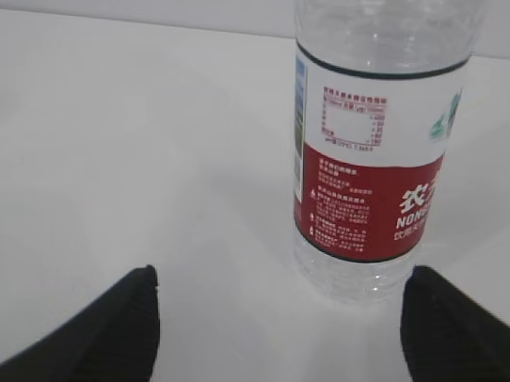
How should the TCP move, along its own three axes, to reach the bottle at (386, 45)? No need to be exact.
34 mm to the right, 54 mm up, 47 mm forward.
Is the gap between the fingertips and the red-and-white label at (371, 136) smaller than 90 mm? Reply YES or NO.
YES.
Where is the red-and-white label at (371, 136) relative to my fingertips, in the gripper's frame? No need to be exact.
34 mm to the right, 23 mm up, 54 mm forward.
